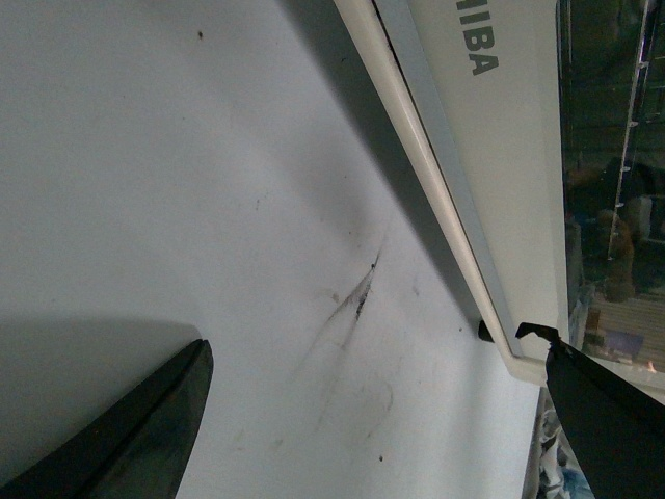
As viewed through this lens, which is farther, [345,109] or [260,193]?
[345,109]

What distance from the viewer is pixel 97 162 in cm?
7.5

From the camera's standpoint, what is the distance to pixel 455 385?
28.7 cm

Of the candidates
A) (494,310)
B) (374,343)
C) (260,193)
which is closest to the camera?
(260,193)

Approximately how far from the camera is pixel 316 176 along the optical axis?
0.128 meters

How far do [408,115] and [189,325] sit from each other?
7.6 centimetres

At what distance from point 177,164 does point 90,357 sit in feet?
0.137

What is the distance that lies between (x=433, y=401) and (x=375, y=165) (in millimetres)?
158

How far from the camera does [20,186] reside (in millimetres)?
65

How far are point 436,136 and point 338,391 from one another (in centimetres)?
9.5

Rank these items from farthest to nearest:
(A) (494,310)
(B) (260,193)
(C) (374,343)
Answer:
(A) (494,310) > (C) (374,343) > (B) (260,193)

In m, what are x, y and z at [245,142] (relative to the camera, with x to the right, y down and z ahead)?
(-0.022, -0.028, 0.103)

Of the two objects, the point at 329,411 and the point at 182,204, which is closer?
the point at 182,204

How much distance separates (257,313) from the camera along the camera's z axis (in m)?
0.113

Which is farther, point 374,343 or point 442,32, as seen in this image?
point 374,343

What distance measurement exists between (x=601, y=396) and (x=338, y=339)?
0.280 feet

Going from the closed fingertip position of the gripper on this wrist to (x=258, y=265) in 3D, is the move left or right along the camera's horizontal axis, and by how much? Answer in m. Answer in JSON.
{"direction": "left", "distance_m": 0.029}

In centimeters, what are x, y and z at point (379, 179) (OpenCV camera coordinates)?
(1.9, -3.0, 16.2)

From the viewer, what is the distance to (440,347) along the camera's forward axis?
247 mm

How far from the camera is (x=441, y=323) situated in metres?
0.244

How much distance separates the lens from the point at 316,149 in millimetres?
127

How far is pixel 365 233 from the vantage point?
0.157 metres

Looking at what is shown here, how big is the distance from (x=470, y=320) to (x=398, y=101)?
230 millimetres

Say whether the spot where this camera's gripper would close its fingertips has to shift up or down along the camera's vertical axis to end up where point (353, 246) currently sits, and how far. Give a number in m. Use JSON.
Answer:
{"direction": "up", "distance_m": 0.024}

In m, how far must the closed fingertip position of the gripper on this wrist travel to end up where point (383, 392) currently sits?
0.096

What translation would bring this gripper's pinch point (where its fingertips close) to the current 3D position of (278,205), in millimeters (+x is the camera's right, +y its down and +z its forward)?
(-24, -35, 14)

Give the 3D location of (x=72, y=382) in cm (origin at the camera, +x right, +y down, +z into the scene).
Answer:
(-4.8, 2.3, 7.5)
